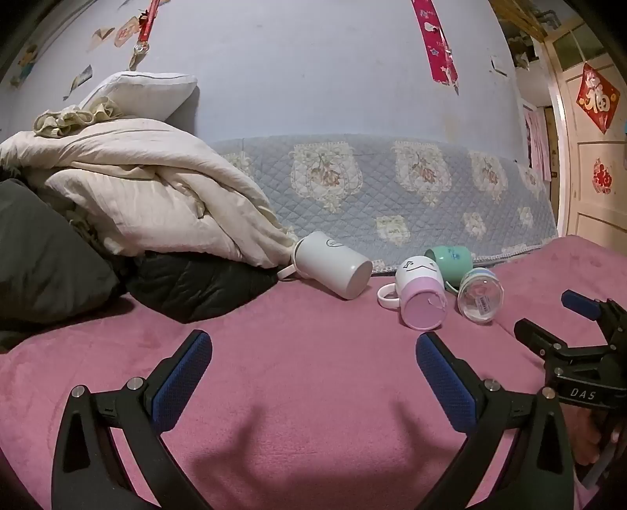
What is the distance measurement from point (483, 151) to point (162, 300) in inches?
42.69

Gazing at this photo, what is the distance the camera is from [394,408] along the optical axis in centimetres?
16.0

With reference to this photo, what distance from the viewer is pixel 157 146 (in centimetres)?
29.7

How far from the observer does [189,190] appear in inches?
13.44

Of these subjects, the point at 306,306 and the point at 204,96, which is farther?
the point at 204,96

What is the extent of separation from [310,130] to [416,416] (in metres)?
0.742

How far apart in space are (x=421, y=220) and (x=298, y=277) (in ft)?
1.269

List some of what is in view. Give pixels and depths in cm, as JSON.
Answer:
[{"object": "face mug", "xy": [421, 296], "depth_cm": 27.5}]

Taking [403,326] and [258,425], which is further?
[403,326]

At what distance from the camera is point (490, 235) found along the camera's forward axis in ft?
1.991

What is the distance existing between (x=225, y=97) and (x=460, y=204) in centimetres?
81.9

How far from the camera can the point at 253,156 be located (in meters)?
0.600

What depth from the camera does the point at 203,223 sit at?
0.320 metres

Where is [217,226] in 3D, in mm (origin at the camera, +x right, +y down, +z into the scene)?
(-149, -56, 355)

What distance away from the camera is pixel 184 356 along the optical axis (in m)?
0.083

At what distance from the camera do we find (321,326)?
301 mm

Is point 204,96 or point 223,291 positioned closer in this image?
point 223,291

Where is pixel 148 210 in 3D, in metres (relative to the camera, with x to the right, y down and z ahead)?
(-0.225, -0.072, 0.269)
